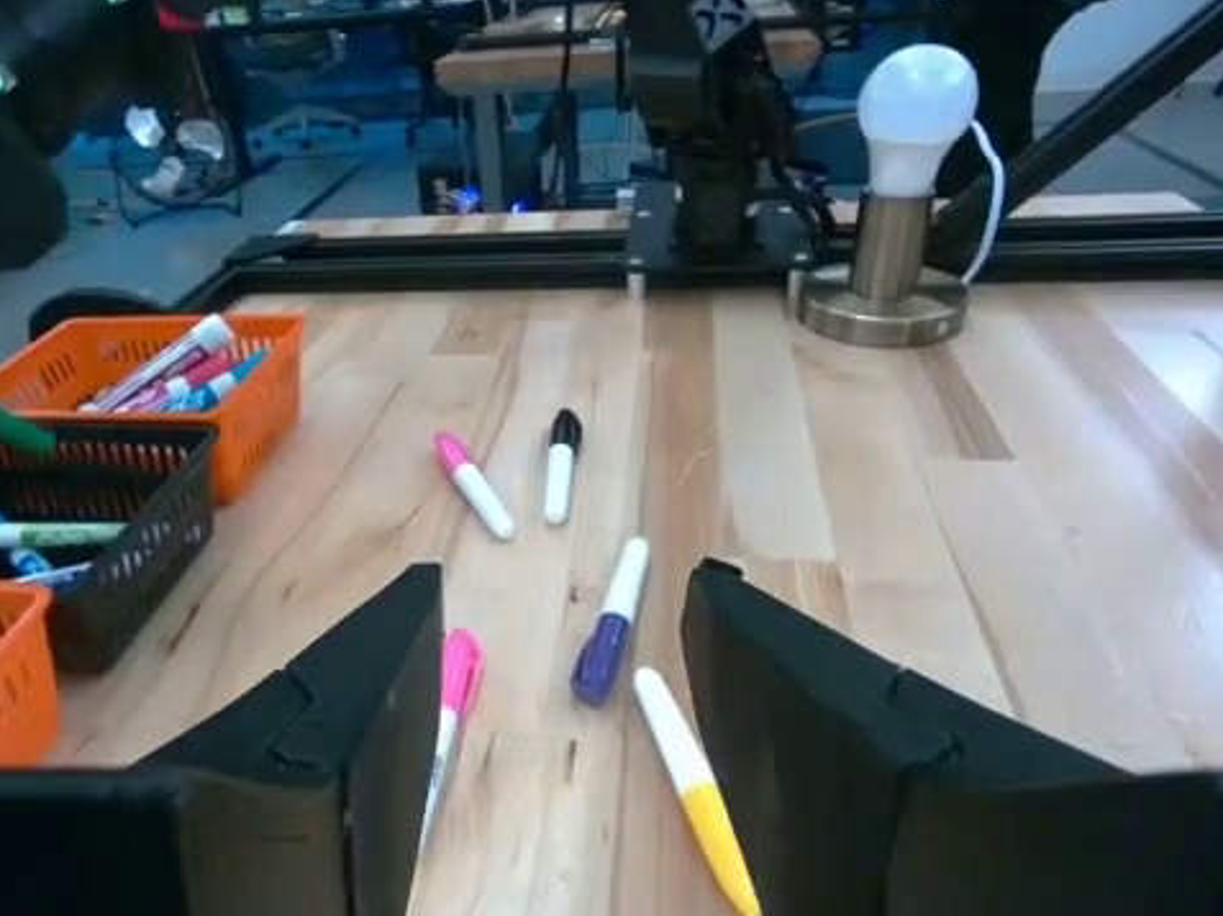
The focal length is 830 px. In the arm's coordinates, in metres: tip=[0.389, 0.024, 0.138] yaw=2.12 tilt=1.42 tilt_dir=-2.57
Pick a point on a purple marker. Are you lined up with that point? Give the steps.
Purple marker: pixel (608, 622)
Spot straight below the gripper: below the image
Gap right in the image ≈ 0.014 m
Gap up in the image ≈ 0.145 m
Image right, in the arm's axes = (cos(yaw), sin(yaw)) = (cos(2.12), sin(2.12)) = (-0.522, 0.853)
Image up, in the arm's axes = (-sin(yaw), cos(yaw)) = (-0.853, -0.522)
Move = gap right * image right + gap up * image up = 0.014 * (-0.522, 0.853) + 0.145 * (-0.853, -0.522) = (-0.131, -0.064) m
Goal = tip + move = (0.389, 0.024) + (-0.131, -0.064) = (0.258, -0.040) m
Distance to move = sqrt((-0.131)^2 + (-0.064)^2) = 0.146 m
Lined up (within 0.02 m)? 0.146 >= 0.02, so no
